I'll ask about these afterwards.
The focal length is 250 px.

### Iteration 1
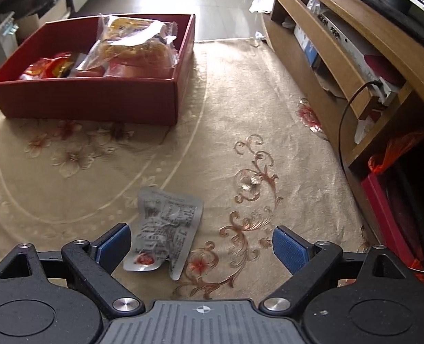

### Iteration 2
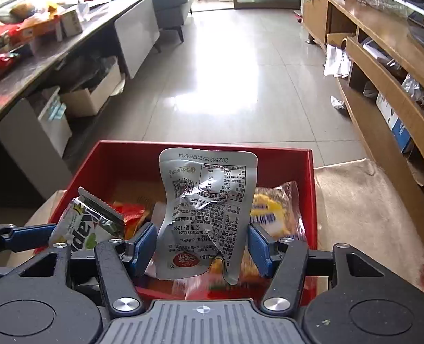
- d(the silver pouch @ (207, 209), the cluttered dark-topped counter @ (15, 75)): 67 centimeters
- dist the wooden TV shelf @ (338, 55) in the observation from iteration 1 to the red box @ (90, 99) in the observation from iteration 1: 43 centimeters
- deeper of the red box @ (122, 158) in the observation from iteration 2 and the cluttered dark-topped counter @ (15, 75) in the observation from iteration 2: the cluttered dark-topped counter
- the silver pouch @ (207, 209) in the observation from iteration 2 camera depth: 14 centimeters
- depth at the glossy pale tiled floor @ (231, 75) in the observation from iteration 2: 111 centimeters
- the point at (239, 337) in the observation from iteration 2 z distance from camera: 5 centimeters
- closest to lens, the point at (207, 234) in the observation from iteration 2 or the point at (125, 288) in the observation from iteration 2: the point at (125, 288) in the observation from iteration 2
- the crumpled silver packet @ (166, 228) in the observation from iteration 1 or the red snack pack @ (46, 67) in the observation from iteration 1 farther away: the red snack pack
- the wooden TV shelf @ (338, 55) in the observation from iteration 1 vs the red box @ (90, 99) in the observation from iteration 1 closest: the red box
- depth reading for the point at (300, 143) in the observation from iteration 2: 77 centimeters
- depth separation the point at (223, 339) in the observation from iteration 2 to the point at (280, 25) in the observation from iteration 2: 159 centimeters
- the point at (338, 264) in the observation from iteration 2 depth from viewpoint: 7 centimeters
